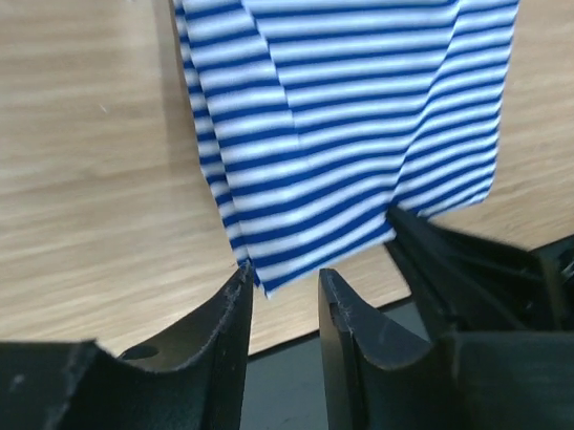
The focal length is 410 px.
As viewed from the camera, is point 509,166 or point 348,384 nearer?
point 348,384

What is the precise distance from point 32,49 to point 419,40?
16.7 centimetres

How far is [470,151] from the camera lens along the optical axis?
24.0cm

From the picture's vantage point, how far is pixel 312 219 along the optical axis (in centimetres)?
19.2

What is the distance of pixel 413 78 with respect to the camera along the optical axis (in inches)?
8.17

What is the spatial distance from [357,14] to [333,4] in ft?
0.042

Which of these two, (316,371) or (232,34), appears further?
(316,371)

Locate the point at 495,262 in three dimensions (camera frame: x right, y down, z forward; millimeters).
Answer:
(107, 24, 207)

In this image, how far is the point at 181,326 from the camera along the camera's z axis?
8.9cm

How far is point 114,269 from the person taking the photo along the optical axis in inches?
7.74

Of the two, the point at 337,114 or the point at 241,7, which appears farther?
the point at 337,114

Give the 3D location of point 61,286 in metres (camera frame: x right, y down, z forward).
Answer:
(-0.103, 0.033, 0.189)

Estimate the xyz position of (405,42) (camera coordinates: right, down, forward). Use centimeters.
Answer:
(5.7, -8.3, 19.8)

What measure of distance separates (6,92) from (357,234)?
0.523ft

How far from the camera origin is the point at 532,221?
32.3cm

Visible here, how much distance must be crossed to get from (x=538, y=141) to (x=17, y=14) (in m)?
0.309

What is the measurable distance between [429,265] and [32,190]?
177 millimetres

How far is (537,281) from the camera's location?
0.185m

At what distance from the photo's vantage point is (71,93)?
163mm

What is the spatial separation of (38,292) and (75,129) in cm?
7.6

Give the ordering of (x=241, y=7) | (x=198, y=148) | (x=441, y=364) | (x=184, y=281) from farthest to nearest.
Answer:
1. (x=184, y=281)
2. (x=198, y=148)
3. (x=241, y=7)
4. (x=441, y=364)

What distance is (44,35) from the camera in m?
0.152

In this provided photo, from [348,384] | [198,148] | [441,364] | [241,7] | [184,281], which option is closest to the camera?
[441,364]
